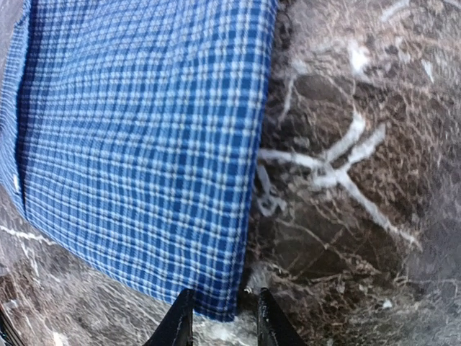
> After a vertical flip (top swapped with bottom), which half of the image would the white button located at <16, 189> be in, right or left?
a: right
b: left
b
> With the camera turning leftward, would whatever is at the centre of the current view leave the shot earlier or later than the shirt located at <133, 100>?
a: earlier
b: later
a
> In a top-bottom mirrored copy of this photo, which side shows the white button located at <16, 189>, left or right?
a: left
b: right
a
